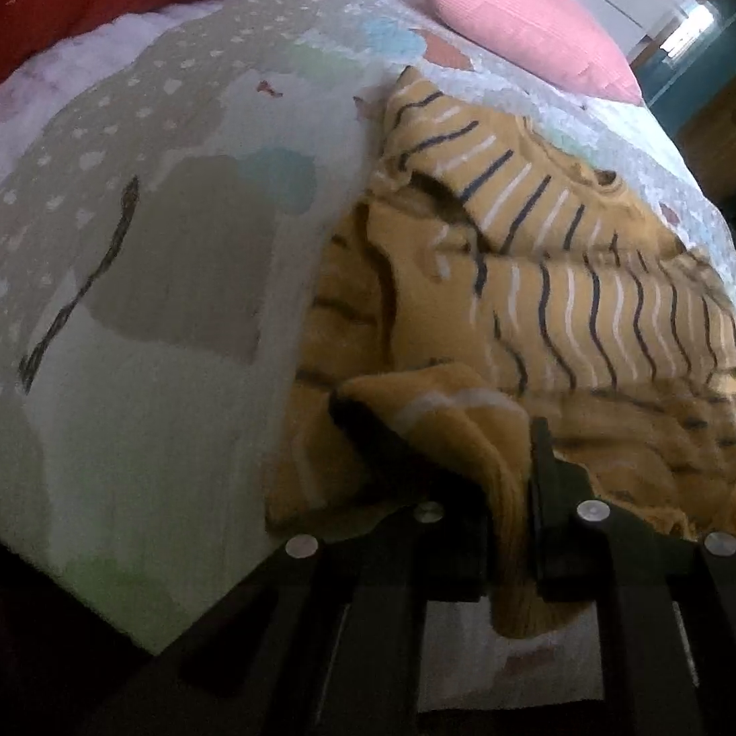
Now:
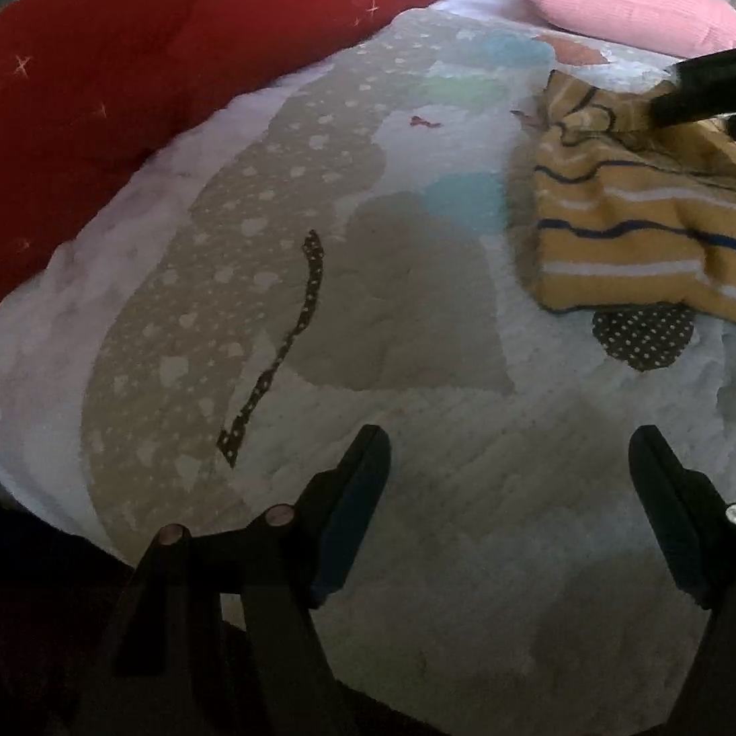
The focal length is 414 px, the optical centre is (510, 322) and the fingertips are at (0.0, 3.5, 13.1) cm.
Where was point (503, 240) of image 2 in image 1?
[294, 221]
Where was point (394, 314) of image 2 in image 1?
[179, 273]
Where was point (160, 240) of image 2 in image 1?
[13, 153]
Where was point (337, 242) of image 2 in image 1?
[152, 193]
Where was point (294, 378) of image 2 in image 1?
[86, 318]
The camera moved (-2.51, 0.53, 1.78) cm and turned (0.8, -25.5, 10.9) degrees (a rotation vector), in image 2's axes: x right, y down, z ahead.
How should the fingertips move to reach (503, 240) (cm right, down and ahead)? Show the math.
Same point in image 1: (294, 221)
Lens distortion: too large to triangulate
Estimated depth ≈ 21.3 cm
Right of the camera = (x - centre x) × depth / focal length = (503 - 510) × 21.3 / 414 = -0.4 cm
Down from the camera = (y - centre y) × depth / focal length = (240 - 322) × 21.3 / 414 = -4.2 cm
From the fingertips = (right, down, depth) - fingertips = (-0.4, -4.2, 21.3) - (0.0, 3.5, 13.1) = (-0.4, -7.7, 8.2) cm
Would closing now pinch that exact spot? no
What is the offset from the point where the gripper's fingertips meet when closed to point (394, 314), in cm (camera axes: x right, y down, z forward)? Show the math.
Same point in image 1: (179, 273)
Lens distortion: too large to triangulate
Estimated depth ≈ 17.2 cm
Right of the camera ≈ -5.0 cm
Down from the camera ≈ -0.3 cm
From the fingertips = (right, down, depth) - fingertips = (-5.0, -0.3, 17.2) - (0.0, 3.5, 13.1) = (-5.0, -3.8, 4.1) cm
Would closing now pinch that exact spot? no
